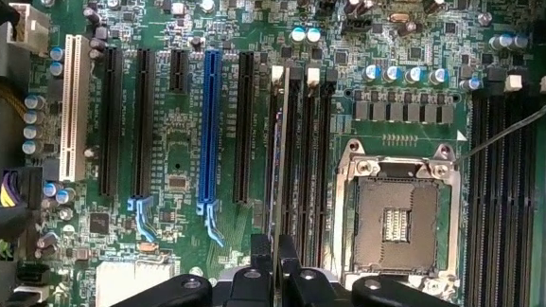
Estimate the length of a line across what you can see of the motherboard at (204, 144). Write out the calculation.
Actual span ≈ 28.7 cm
Endpoints: (27, 154), (497, 129)
Span in pixels = √((497 − 27)² + (154 − 129)²) = 471 px
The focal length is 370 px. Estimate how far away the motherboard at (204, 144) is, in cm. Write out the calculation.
Distance = focal length × actual span ÷ span in pixels = 370 × 28.7 ÷ 471 = 22.5 cm
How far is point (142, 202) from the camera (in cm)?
21.4
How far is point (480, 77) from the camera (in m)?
0.227
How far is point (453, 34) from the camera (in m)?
0.227
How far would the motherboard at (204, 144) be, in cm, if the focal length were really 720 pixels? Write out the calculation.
Distance = focal length × actual span ÷ span in pixels = 720 × 28.7 ÷ 471 = 43.9 cm
